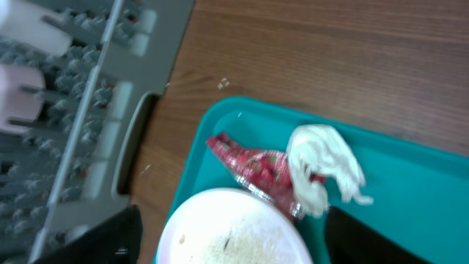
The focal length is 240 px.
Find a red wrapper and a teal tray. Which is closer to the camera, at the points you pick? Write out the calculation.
Red wrapper: at (258, 166), depth ~ 25.7 cm
Teal tray: at (415, 174), depth ~ 21.7 cm
Comparison: 21.7 < 25.7
Closer: teal tray
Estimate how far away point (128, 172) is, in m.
0.352
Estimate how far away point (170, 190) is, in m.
0.324
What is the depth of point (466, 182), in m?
0.202
